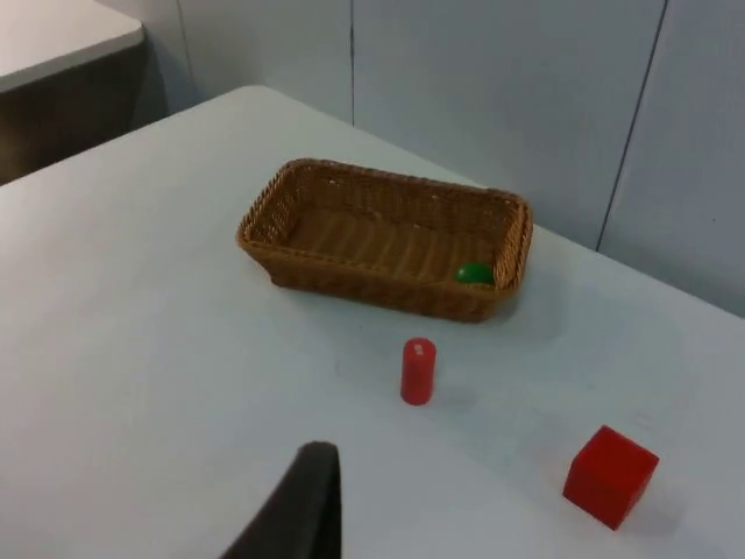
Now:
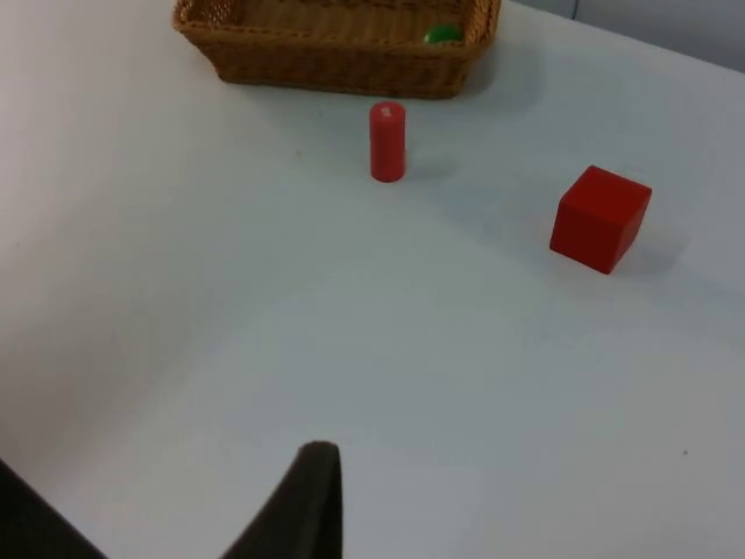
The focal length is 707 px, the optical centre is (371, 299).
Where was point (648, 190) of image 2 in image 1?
[656, 458]
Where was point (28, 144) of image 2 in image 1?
[94, 334]
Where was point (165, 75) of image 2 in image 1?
[224, 273]
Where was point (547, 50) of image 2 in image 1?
[570, 281]
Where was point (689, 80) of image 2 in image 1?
[701, 327]
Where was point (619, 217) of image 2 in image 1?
[627, 485]
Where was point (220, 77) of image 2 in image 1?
[273, 281]
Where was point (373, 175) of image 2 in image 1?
[402, 396]
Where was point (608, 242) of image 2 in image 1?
[616, 505]
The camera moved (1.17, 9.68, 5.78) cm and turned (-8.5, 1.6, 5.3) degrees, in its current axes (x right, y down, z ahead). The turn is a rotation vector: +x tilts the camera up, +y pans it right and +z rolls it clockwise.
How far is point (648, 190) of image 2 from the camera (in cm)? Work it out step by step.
In image 1: (656, 458)
Lens distortion: small
With the camera's turn undone = (656, 458) rotated by (8.5, -1.6, -5.3) degrees = (636, 325)
Disparity in y = 325 - 190 = 135 px
Pixels from centre = 325 - 299 = 26 px
Depth = (focal length * move down - pixels from centre * move ahead) / disparity = (707 * 9.68 - 26 * 5.78) / 135 = (6843.76 - 150.28) / 135 = 6693.48 / 135 = 49.6 cm
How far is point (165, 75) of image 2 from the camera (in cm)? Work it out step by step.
In image 1: (224, 273)
Lens distortion: small
With the camera's turn undone = (224, 273) rotated by (8.5, -1.6, -5.3) degrees = (194, 181)
Disparity in y = 181 - 75 = 106 px
Pixels from centre = 181 - 299 = -118 px
Depth = (focal length * move down - pixels from centre * move ahead) / disparity = (707 * 9.68 - (-118) * 5.78) / 106 = (6843.76 - (-682.04)) / 106 = 7525.8 / 106 = 71.0 cm
